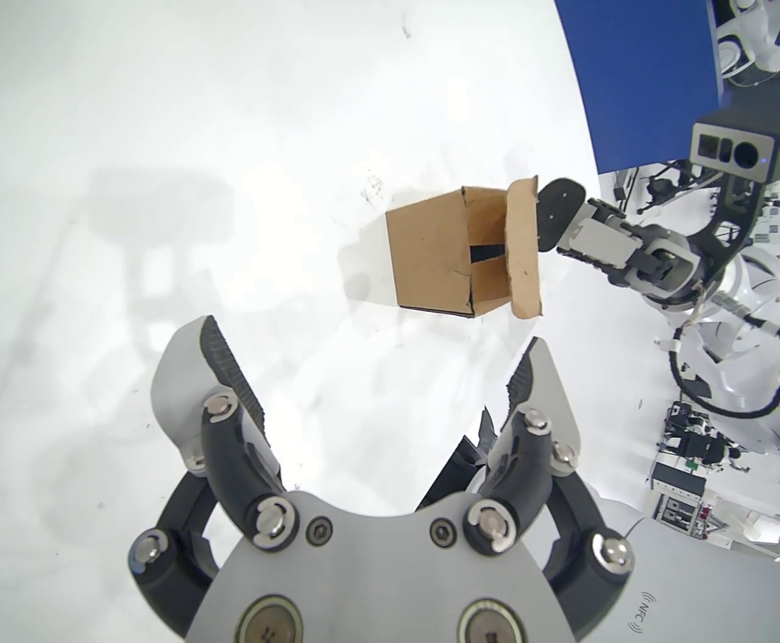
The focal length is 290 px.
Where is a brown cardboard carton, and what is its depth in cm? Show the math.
Location: (464, 248)
Opposite edges: (461, 188), (465, 316)
Apparent size = √((465 − 461)² + (316 − 188)²) = 128 px
True size ≈ 8.3 cm
Depth = focal length × true size / apparent size = 290 × 8.3 / 128 = 18.8 cm
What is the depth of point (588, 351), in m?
2.425
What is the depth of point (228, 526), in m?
0.193
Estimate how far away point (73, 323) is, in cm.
14.1
